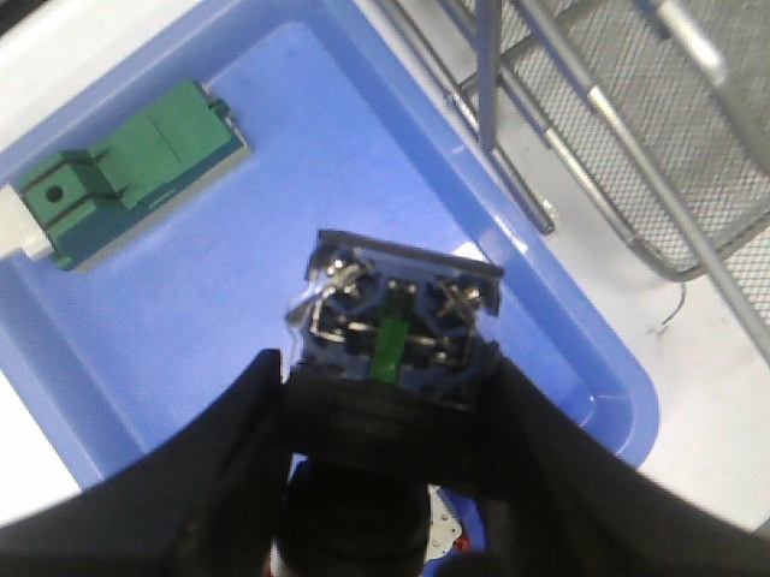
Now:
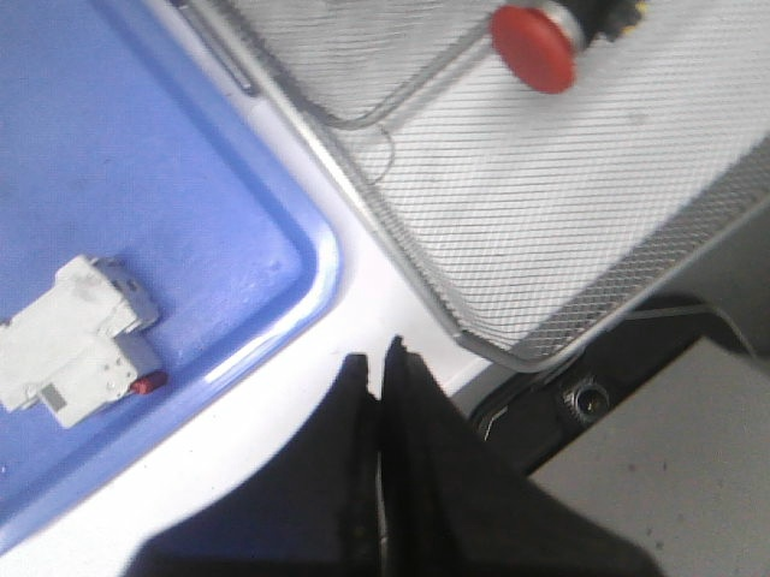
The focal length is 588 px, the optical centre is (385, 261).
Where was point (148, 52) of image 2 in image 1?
[460, 202]
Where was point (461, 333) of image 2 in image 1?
out of view
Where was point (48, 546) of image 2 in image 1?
out of view
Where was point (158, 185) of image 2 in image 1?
hidden
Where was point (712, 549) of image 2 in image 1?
out of view
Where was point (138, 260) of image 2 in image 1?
hidden
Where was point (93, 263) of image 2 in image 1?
hidden
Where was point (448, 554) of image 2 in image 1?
on the gripper
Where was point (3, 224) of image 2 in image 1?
hidden
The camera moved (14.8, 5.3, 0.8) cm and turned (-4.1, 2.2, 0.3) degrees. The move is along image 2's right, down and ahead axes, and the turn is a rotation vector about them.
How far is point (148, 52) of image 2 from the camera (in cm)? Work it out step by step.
Same point in image 1: (460, 202)
Lens distortion: small
Without the rotation = (460, 202) rotated by (4.1, -2.2, -0.3) degrees = (437, 159)
Parallax in x = 437 - 148 = 289 px
Pixels from centre = 437 - 385 = 52 px
Depth = (focal length * move right - pixels from centre * move ahead) / parallax = (588 * 14.8 - 52 * 0.8) / 289 = (8702.4 - 41.6) / 289 = 8660.8 / 289 = 30.0 cm
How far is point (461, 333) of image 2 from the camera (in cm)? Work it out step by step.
Same point in image 1: out of view, so can't triangulate
Estimated depth ~ 21.2 cm
